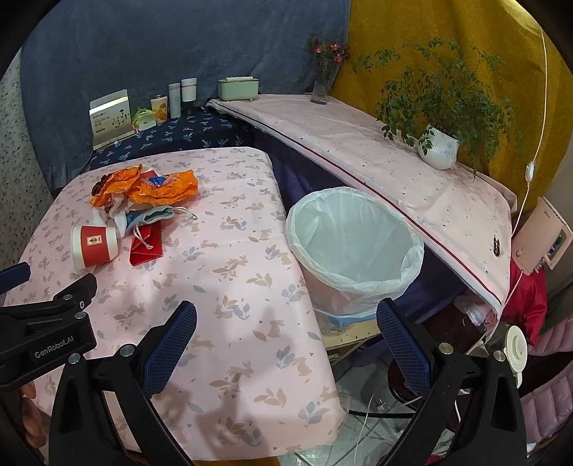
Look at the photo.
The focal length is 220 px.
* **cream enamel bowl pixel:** Not in view.
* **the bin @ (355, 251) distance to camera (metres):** 0.536
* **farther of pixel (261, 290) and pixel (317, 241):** pixel (317, 241)
